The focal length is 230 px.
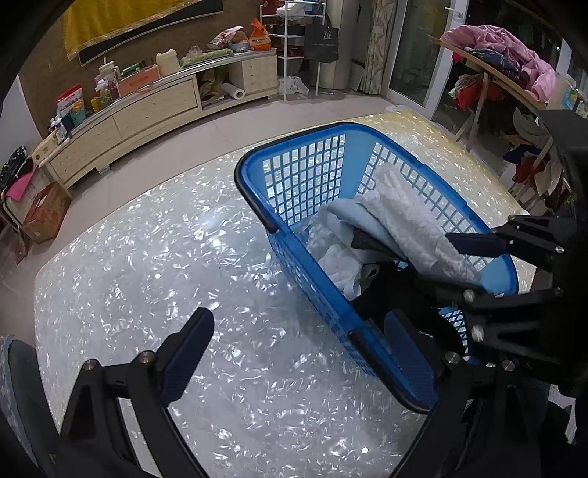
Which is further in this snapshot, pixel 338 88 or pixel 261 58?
pixel 338 88

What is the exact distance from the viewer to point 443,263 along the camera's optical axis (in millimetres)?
129

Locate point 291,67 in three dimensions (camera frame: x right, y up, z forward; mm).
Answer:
(-44, 1387, 1354)

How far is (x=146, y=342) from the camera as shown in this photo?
222 millimetres

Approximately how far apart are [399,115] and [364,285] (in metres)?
0.60

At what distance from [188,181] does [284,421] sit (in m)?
0.40

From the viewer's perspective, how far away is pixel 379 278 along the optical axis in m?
0.20

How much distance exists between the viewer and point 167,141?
115.1 cm

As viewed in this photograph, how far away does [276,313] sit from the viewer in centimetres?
25.5

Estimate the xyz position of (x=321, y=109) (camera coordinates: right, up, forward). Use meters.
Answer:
(0.172, 0.975, 1.389)

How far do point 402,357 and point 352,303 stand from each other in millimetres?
107

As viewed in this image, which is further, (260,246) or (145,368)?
(260,246)

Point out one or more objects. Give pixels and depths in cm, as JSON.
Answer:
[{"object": "worktop", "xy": [165, 257], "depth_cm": 28.6}, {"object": "pale blue cloth", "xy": [349, 217], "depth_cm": 19.1}, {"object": "basket", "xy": [294, 161], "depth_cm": 22.6}, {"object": "white bumpy cloth", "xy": [411, 228], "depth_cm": 14.7}]

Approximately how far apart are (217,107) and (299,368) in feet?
5.17

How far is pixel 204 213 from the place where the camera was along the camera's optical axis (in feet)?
1.07

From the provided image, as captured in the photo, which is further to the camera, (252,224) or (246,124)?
(246,124)

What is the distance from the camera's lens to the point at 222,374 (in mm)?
214

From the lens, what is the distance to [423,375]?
6.5 centimetres
